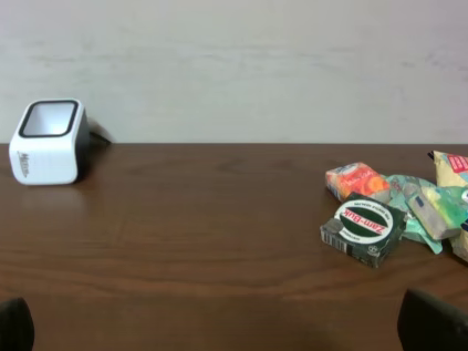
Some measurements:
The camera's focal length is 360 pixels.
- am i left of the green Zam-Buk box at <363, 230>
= Yep
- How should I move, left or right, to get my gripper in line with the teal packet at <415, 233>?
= right
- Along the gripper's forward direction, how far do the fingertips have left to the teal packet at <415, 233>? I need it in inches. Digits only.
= 10.3
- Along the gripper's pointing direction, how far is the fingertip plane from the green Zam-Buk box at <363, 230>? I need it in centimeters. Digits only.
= 24.1
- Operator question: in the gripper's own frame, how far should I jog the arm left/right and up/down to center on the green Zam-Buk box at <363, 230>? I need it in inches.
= 6.0 to the right / 4.2 down
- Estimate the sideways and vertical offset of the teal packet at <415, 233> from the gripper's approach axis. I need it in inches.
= 8.6 to the right / 4.8 down
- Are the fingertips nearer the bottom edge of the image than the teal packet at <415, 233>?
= Yep
